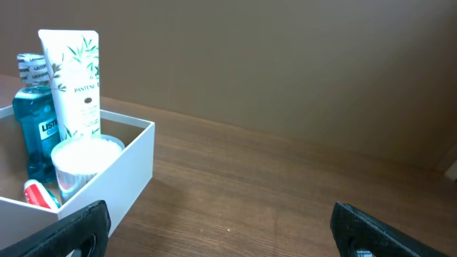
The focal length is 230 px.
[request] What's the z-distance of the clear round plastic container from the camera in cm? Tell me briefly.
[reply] Maybe 25.9 cm.
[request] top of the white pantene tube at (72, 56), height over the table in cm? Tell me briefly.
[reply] It reaches 20.9 cm.
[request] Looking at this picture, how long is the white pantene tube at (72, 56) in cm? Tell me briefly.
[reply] Roughly 13.1 cm at its longest.
